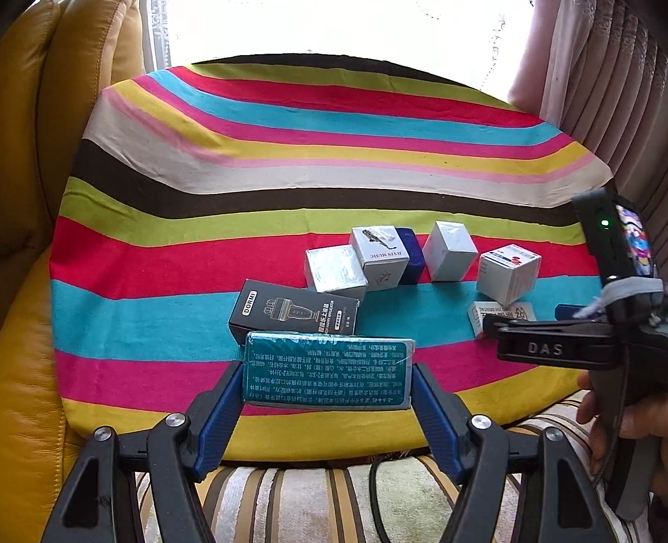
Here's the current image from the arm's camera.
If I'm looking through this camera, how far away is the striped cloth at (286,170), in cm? 35.6
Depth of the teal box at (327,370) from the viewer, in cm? 10.1
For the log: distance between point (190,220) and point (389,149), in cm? 33.0
